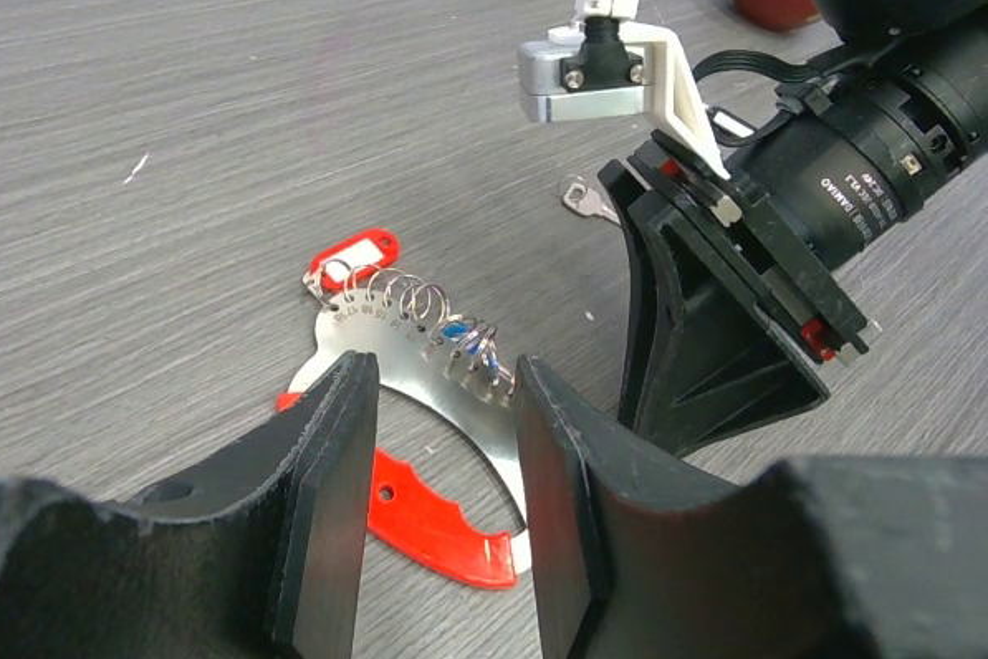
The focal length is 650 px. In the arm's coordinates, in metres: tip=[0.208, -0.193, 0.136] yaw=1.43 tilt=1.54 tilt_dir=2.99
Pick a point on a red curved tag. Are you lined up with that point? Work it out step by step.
Red curved tag: at (427, 527)
Going straight down, the gripper lands at: (379, 536)
Offset right in the picture ≈ 0.019 m
Offset up in the picture ≈ 0.005 m
Picture right, in the arm's axes = (cos(yaw), sin(yaw)) = (cos(1.43), sin(1.43)) = (0.140, 0.990)
Picture up, in the arm's axes = (-sin(yaw), cos(yaw)) = (-0.990, 0.140)
Move = offset right × picture right + offset up × picture up = 0.019 × (0.140, 0.990) + 0.005 × (-0.990, 0.140) = (-0.002, 0.020) m
Goal = tip + move = (0.208, -0.193) + (-0.002, 0.020) = (0.206, -0.173) m
Length of the move = √((-0.002)² + 0.020²) = 0.02010 m
Lined up (within 0.02 m)? 0.02010 ≥ 0.02, so no
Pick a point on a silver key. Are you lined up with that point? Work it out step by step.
Silver key: at (581, 197)
Going straight down, the gripper lands at: (379, 536)
Offset right in the picture ≈ 0.106 m
Offset up in the picture ≈ 0.201 m
Picture right, in the arm's axes = (cos(yaw), sin(yaw)) = (cos(1.43), sin(1.43)) = (0.140, 0.990)
Picture up, in the arm's axes = (-sin(yaw), cos(yaw)) = (-0.990, 0.140)
Move = offset right × picture right + offset up × picture up = 0.106 × (0.140, 0.990) + 0.201 × (-0.990, 0.140) = (-0.184, 0.133) m
Goal = tip + move = (0.208, -0.193) + (-0.184, 0.133) = (0.024, -0.060) m
Length of the move = √((-0.184)² + 0.133²) = 0.227 m
Lined up (within 0.02 m)? 0.227 ≥ 0.02, so no
